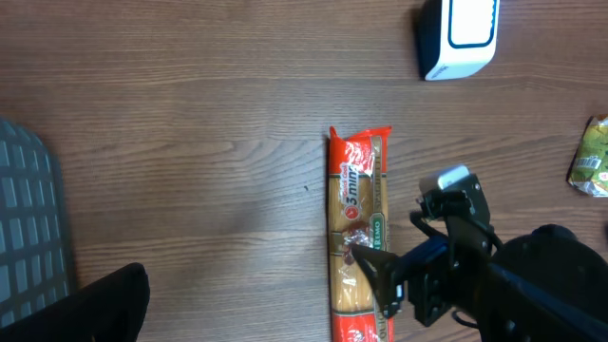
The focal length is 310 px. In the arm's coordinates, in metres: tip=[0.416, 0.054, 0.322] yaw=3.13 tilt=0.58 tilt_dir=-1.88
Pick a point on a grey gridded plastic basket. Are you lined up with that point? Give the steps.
Grey gridded plastic basket: pixel (36, 261)
Spot straight below the gripper: (257, 219)
Offset right in the picture ~ -0.207 m
Offset up in the picture ~ -0.034 m
Picture right, in the arm's axes = (cos(yaw), sin(yaw)) = (cos(3.13), sin(3.13)) = (-1.000, 0.012)
Picture up, in the arm's axes = (-sin(yaw), cos(yaw)) = (-0.012, -1.000)
Move = offset right * picture right + offset up * picture up = -0.207 * (-1.000, 0.012) + (-0.034) * (-0.012, -1.000) = (0.207, 0.032) m
New position = tip + move = (0.416, 0.054) + (0.207, 0.032) = (0.623, 0.086) m
Distance to move = sqrt(0.207**2 + 0.032**2) = 0.209 m
Lined up (within 0.02 m)? 0.209 >= 0.02, so no
